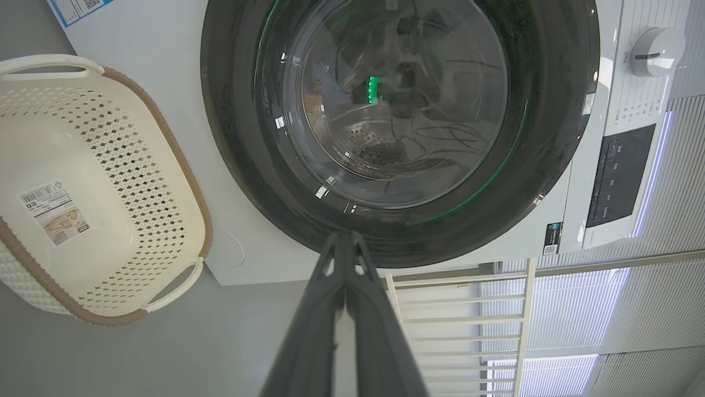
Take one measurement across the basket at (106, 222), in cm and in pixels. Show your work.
Actual size ≈ 29.0 cm
Endpoints: (106, 68), (106, 325)
Apparent size = 325 − 68 = 257 px
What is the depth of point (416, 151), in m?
0.376
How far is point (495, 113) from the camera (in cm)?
32.2
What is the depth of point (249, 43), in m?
0.301
